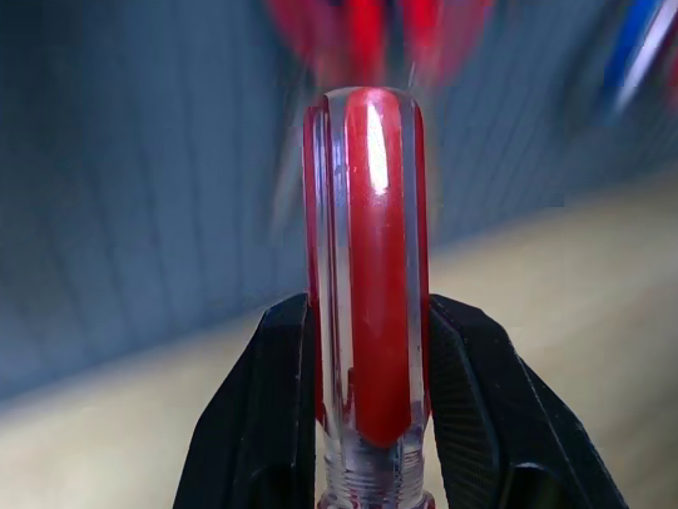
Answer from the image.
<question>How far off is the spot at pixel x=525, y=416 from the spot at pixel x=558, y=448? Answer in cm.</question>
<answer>0.5 cm</answer>
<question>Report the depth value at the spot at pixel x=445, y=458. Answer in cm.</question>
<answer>8.2 cm</answer>
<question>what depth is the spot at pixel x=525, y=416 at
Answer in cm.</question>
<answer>6.5 cm</answer>
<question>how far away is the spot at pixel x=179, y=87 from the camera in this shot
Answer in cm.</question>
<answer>23.7 cm</answer>
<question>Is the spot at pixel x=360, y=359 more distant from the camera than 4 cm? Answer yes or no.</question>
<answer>yes</answer>
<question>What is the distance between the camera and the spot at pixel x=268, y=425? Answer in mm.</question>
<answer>64 mm</answer>
